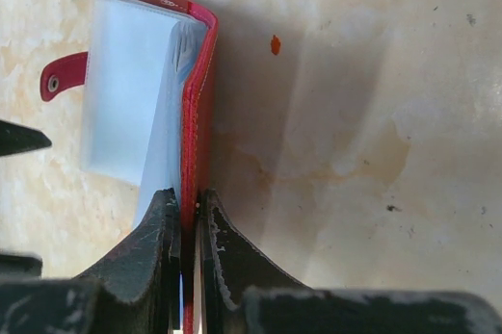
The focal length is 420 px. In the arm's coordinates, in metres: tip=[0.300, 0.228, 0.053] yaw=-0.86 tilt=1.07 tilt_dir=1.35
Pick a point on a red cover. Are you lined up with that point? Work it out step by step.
Red cover: pixel (65, 71)
Spot straight below the gripper: (262, 184)
Error right in the picture: about -0.107 m
Error up in the picture: about 0.051 m
Picture right, in the arm's axes = (cos(yaw), sin(yaw)) = (cos(-0.86), sin(-0.86)) = (0.652, -0.758)
Picture up, in the arm's axes = (-sin(yaw), cos(yaw)) = (0.758, 0.652)
Move = error right * picture right + error up * picture up = -0.107 * (0.652, -0.758) + 0.051 * (0.758, 0.652) = (-0.031, 0.114) m
Target = tip + move = (0.300, 0.228) + (-0.031, 0.114) = (0.269, 0.342) m
Length of the move = sqrt((-0.031)^2 + 0.114^2) = 0.118 m
Lined up (within 0.02 m)? 0.118 >= 0.02, so no
